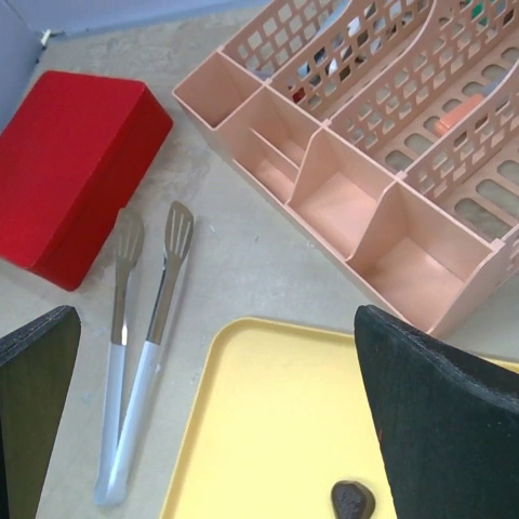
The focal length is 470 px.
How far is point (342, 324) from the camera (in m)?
0.395
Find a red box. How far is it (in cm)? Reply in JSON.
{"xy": [69, 157], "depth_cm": 52.8}
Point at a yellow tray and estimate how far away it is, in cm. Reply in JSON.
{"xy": [280, 438], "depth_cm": 37.7}
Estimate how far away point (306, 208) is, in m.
0.421
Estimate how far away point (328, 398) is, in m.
0.374
